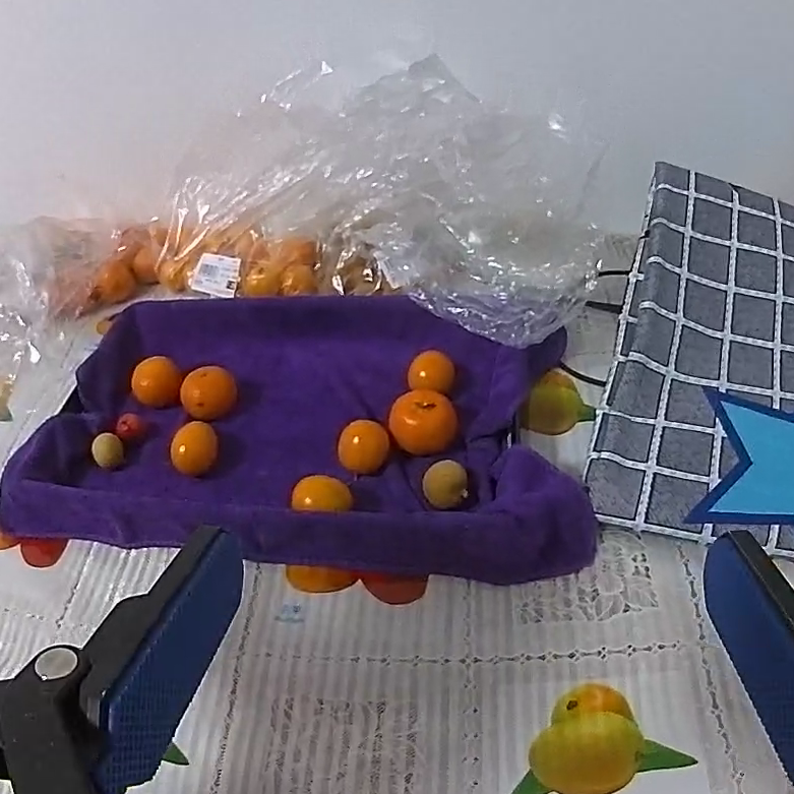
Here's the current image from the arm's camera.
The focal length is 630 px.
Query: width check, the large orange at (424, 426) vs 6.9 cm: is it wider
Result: no
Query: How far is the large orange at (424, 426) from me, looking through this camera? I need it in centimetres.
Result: 37.9 cm
